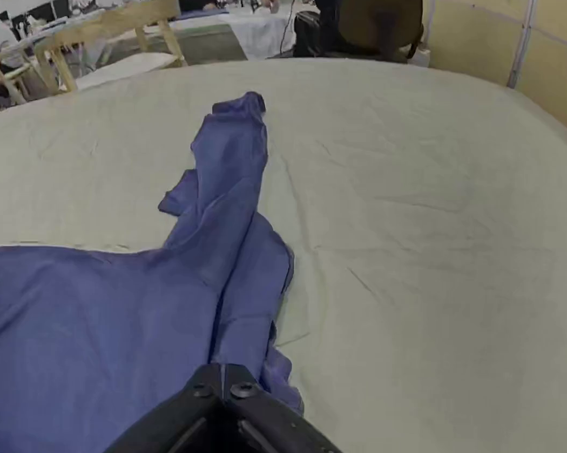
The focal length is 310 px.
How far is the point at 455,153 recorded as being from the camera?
457mm

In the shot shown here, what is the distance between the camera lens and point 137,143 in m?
0.467

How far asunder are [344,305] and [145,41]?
5.107 feet

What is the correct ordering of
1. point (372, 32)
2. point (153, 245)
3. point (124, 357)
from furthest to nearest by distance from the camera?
1. point (372, 32)
2. point (153, 245)
3. point (124, 357)

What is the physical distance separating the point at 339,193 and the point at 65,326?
33.6cm

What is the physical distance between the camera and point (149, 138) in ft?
1.570

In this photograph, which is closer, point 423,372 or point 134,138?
point 423,372

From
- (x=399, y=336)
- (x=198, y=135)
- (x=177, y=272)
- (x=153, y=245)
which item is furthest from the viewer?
(x=198, y=135)

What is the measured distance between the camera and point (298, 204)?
1.170 feet

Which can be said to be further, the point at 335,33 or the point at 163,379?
the point at 335,33

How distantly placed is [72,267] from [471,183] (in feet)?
1.751

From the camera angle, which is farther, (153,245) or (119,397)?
(153,245)

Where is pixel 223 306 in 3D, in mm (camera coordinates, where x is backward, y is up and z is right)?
(-246, -66, -49)

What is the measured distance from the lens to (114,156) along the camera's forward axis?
44.0 centimetres

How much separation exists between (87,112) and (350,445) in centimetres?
79.5

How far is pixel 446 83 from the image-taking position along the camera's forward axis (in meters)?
0.747

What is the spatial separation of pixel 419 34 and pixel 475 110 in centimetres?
85.5

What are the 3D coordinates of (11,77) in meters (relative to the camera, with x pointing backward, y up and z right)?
(-1.932, 1.525, -2.562)

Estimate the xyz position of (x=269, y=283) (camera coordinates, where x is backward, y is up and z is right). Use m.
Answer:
(-0.265, -0.050, -0.011)

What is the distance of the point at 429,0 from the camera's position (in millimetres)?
1718

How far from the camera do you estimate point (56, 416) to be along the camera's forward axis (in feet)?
0.554

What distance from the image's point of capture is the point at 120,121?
1.779 feet

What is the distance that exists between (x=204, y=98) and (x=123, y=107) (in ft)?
0.632
